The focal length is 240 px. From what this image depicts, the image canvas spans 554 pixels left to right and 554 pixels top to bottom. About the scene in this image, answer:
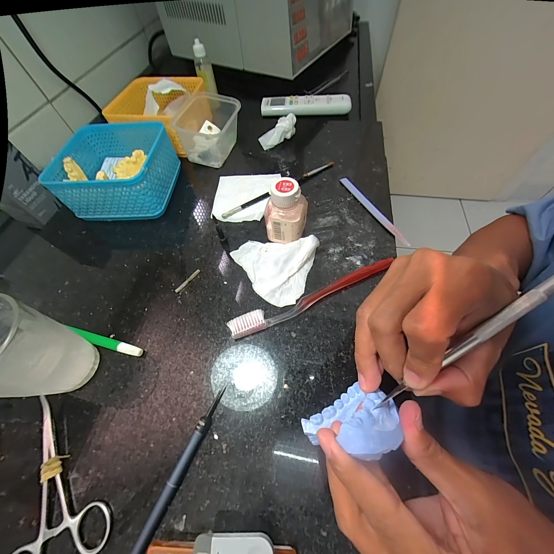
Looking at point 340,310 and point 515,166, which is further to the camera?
point 515,166

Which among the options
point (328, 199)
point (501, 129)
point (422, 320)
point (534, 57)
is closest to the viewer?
point (422, 320)

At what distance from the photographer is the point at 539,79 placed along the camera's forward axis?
3.092ft

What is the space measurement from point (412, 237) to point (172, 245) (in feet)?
5.323

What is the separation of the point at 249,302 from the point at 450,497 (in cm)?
19.9

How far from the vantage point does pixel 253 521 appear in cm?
16.7

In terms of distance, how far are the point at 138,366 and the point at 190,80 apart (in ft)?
1.475

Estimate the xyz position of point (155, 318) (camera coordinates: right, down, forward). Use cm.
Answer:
(-12.9, 4.4, 25.2)

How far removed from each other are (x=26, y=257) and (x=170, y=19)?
587mm

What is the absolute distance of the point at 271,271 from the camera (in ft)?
0.874

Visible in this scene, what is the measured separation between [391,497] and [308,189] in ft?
1.060

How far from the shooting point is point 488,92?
95.5cm

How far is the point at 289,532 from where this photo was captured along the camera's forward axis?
16.3 cm

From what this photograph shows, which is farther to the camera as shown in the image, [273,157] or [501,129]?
[501,129]

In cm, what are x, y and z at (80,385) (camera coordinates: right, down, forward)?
(-18.0, 9.9, 21.6)

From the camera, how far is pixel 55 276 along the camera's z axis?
286mm

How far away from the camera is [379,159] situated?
359mm

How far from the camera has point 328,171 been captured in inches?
13.99

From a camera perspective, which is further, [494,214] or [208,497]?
[494,214]

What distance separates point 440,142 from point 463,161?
0.176 metres

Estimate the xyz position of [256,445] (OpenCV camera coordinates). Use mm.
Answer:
(-16, 135, 190)

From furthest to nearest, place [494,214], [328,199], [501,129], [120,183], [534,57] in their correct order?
[494,214]
[501,129]
[534,57]
[328,199]
[120,183]

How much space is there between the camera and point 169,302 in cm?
26.1
